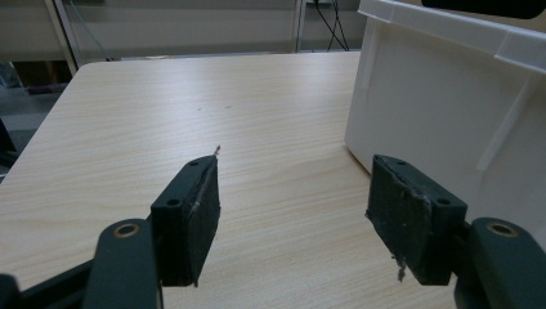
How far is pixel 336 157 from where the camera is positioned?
263 millimetres

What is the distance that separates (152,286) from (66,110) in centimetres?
32.0

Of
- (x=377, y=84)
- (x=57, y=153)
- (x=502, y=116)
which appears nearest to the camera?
(x=502, y=116)

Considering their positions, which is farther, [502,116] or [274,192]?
[274,192]

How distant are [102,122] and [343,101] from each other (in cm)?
28.4

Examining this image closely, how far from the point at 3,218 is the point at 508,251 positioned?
0.821 feet

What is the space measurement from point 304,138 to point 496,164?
170 millimetres

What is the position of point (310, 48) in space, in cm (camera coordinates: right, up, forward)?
(17.4, 49.0, 128.3)

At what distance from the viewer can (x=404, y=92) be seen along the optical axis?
0.18 metres

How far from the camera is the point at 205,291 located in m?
0.15

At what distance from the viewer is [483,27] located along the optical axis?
12.6cm

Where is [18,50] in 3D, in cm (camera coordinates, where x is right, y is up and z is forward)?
(-87.1, 35.6, 95.1)

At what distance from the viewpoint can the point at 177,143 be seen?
0.26 meters

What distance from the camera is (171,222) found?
0.228 ft

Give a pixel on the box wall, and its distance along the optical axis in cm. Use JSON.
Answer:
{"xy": [444, 110], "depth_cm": 15.9}

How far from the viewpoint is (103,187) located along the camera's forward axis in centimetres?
20.6

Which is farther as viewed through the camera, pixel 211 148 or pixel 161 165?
pixel 211 148

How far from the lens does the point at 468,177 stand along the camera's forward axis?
15.2cm
